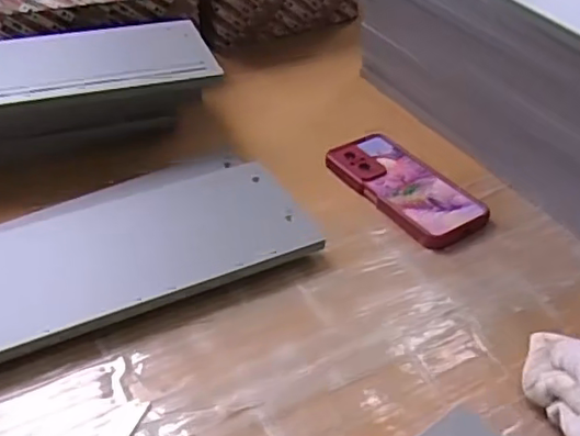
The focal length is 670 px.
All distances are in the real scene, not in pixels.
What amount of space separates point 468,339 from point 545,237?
0.565ft

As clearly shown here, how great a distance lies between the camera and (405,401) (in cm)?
48.7

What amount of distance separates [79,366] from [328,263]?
0.23m

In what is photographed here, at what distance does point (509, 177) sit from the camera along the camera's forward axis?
0.70 metres

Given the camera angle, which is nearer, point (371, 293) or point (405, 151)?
point (371, 293)

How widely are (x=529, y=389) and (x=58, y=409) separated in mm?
334

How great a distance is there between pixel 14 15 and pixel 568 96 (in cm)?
57.2

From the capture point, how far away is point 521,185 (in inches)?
27.09

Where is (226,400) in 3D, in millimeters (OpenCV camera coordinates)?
(-45, 130, 478)

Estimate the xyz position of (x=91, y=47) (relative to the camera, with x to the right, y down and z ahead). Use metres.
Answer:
(-0.230, -0.196, 0.785)

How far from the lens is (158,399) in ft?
1.56

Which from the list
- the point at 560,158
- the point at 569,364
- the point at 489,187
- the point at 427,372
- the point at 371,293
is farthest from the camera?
the point at 489,187

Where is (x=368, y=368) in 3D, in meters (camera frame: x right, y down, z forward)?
(0.060, 0.114, 0.509)

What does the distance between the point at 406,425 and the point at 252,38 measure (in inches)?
24.61

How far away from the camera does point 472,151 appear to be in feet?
2.42

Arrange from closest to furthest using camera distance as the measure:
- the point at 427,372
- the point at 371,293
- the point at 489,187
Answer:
the point at 427,372
the point at 371,293
the point at 489,187

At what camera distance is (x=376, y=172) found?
27.22 inches

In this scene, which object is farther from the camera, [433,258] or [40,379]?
[433,258]

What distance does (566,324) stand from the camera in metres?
0.55

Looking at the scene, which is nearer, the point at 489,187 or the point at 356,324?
the point at 356,324

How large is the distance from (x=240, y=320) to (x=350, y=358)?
92 mm

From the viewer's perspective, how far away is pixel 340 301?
1.834ft

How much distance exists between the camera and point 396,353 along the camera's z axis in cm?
52.1
